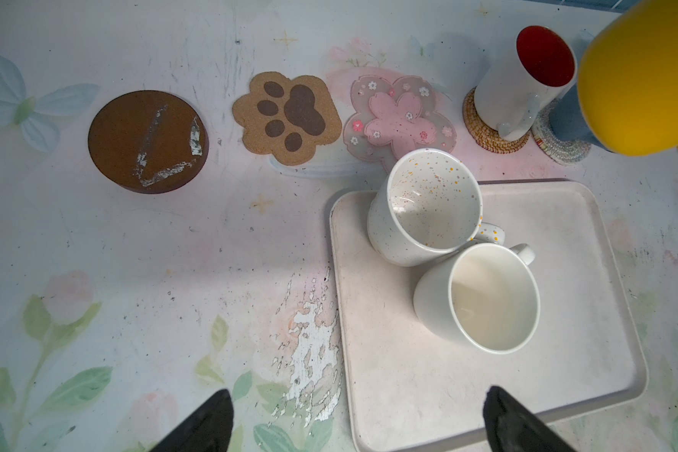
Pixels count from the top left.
Measured at the fingertips, my distance to the plain white mug near (526, 89) is 35.2 centimeters.
The horizontal offset in the image from the tool tip to the tray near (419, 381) is 6.4 centimeters right.
Compared with the fingertips, the speckled mug near (424, 218) sits off to the side by 7.8 centimeters right.
